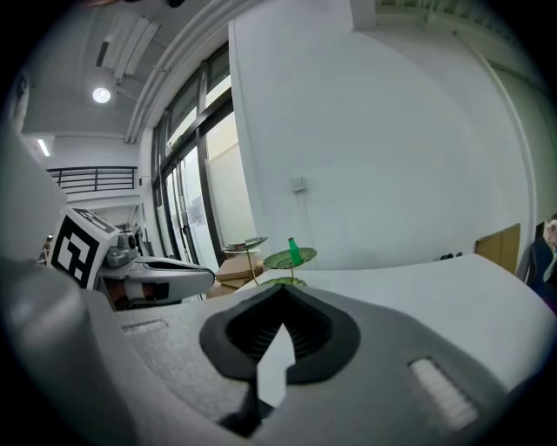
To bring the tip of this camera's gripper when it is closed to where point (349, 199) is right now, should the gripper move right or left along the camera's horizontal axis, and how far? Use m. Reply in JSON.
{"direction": "right", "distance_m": 0.366}

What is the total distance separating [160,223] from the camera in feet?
8.989

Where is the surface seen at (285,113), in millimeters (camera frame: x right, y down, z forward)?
(26, -696, 721)

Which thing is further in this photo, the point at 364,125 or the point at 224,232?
the point at 224,232

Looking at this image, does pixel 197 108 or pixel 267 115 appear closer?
pixel 267 115

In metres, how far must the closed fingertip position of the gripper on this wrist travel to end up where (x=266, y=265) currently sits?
0.359

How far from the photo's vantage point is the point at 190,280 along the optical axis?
0.128m

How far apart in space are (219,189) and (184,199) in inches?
38.31

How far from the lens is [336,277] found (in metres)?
0.568

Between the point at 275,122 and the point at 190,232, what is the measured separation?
2092 millimetres

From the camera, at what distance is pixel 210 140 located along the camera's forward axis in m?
1.541

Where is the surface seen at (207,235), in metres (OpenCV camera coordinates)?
(-1.049, 0.218, 1.707)

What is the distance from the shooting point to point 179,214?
78.18 inches

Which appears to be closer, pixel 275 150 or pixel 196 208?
pixel 275 150

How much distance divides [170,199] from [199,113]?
178.2 centimetres

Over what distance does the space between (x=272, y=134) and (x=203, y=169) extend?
4.169ft

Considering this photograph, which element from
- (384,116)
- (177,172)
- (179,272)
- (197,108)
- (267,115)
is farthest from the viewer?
(177,172)

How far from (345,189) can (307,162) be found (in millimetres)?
266

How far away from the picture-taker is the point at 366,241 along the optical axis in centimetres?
63.3

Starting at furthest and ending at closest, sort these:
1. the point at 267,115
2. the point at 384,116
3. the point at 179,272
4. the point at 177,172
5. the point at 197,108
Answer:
1. the point at 177,172
2. the point at 197,108
3. the point at 267,115
4. the point at 384,116
5. the point at 179,272

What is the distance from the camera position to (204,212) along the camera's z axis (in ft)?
5.148

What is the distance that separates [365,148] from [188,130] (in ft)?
7.729

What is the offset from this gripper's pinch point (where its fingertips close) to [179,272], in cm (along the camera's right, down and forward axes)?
(-11.3, 0.8, 1.9)

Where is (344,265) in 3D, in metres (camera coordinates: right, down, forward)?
(0.362, 0.262, 0.702)

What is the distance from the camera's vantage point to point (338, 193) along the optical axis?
671 mm

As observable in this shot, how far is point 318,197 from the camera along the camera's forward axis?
2.366 ft

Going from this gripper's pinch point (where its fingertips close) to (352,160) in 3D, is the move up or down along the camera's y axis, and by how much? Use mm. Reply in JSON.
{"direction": "up", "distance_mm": 368}
